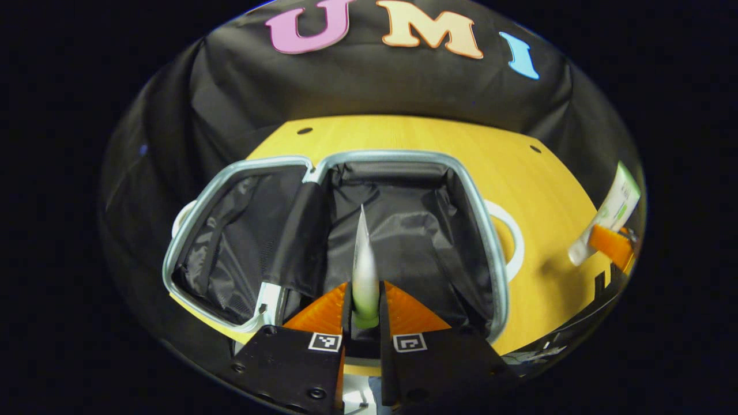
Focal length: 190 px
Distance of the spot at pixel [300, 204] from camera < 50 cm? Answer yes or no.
yes

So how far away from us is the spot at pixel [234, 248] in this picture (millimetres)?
Approximately 195 mm.

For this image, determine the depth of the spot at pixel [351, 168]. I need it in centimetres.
It's about 28.4 cm away.

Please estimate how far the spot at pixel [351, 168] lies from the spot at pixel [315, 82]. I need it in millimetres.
roughly 471 mm

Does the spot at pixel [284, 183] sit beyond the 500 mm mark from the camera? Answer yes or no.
no

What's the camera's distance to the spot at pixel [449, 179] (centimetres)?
The camera is 26.2 cm from the spot at pixel [449, 179].

